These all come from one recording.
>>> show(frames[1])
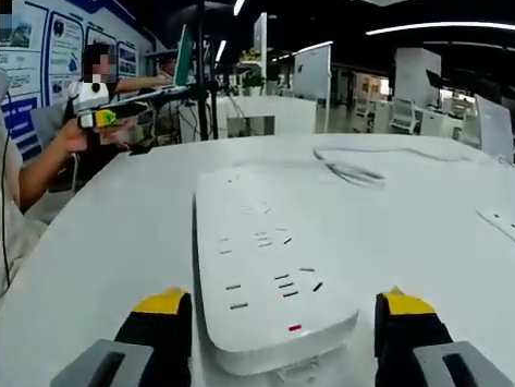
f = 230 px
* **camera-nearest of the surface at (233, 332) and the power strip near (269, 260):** The surface at (233, 332).
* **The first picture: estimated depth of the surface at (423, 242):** 18 centimetres.
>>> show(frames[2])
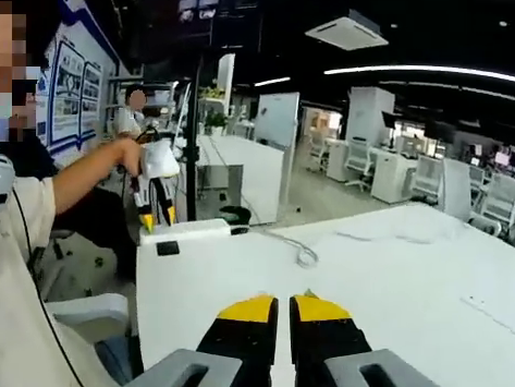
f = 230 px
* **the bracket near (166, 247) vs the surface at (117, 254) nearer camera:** The bracket near (166, 247).
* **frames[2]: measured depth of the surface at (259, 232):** 58 centimetres.
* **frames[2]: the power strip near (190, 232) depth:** 52 centimetres.
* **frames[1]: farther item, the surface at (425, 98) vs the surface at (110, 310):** The surface at (425, 98).
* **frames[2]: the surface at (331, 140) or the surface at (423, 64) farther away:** The surface at (331, 140).
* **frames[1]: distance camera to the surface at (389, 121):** 337 centimetres.
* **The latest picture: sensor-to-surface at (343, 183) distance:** 412 centimetres.
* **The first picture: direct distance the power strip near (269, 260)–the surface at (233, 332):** 5 centimetres.
